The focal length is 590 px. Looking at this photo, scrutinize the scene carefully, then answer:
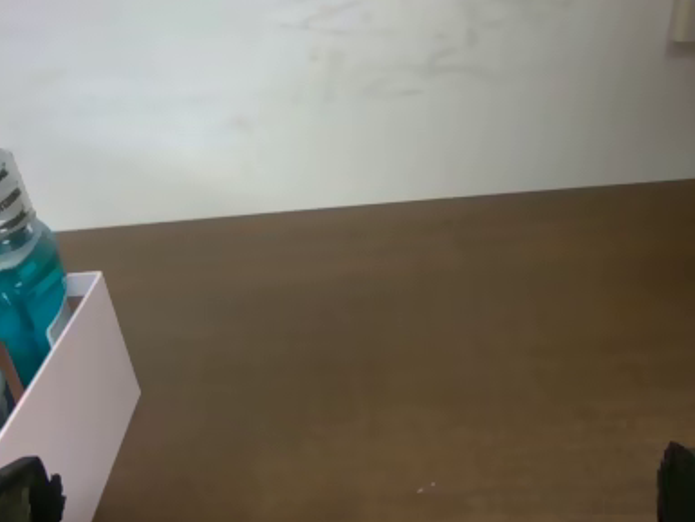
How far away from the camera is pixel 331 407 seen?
354mm

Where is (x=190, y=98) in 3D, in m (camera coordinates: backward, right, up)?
(-0.566, -0.152, 0.157)

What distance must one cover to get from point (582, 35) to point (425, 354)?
0.36 metres

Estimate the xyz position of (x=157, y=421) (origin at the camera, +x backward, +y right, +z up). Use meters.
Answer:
(-0.352, -0.116, -0.098)

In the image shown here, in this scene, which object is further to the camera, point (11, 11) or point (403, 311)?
point (11, 11)

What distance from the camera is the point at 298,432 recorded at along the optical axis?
338 millimetres

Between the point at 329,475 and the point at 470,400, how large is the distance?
0.10m

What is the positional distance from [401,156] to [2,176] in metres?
0.41

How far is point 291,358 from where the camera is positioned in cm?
40.1

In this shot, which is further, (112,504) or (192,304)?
(192,304)

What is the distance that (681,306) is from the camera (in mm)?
423

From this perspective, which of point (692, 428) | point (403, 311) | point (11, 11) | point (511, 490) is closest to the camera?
point (511, 490)

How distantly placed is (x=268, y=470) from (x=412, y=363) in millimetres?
121

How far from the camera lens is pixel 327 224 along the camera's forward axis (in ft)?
1.92

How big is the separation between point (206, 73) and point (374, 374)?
1.124 feet

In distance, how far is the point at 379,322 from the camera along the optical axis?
43.1cm

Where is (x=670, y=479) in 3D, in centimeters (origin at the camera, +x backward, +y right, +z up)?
(-8.4, 4.7, -3.1)

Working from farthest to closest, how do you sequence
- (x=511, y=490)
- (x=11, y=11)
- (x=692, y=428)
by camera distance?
1. (x=11, y=11)
2. (x=692, y=428)
3. (x=511, y=490)

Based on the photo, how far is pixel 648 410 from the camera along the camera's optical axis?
33.5 cm

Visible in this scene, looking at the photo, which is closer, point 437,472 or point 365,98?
point 437,472

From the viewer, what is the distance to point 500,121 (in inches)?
23.21

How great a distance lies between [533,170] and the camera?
614 millimetres

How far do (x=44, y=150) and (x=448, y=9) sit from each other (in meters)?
0.42
